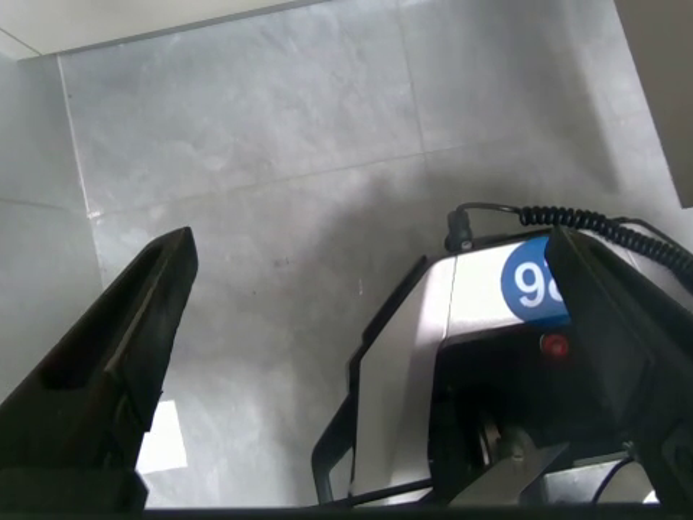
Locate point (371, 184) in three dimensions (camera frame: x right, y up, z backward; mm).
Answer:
(40, 122, -767)

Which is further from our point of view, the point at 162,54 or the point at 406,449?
the point at 162,54

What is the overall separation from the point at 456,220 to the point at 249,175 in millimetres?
364

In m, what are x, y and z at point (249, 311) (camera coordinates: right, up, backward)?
(-0.161, -0.084, -0.777)

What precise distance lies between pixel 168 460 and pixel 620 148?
2.974ft

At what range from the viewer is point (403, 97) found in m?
0.76

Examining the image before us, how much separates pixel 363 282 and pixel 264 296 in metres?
0.16

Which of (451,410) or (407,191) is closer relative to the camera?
(451,410)

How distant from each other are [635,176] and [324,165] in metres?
0.51

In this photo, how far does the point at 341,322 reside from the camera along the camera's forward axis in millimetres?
774

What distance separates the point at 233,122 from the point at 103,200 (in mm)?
256

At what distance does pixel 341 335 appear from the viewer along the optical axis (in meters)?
0.77

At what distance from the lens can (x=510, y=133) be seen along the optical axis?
765 millimetres

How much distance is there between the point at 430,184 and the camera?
2.515 feet

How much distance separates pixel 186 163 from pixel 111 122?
14.4 centimetres

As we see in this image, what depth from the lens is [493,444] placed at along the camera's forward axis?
1.599ft

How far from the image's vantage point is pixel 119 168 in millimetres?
782

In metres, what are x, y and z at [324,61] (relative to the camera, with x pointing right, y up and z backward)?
(-0.037, 0.320, -0.762)

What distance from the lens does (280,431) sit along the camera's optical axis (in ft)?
2.58

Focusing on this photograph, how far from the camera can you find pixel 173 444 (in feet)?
2.58

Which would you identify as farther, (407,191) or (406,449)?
(407,191)
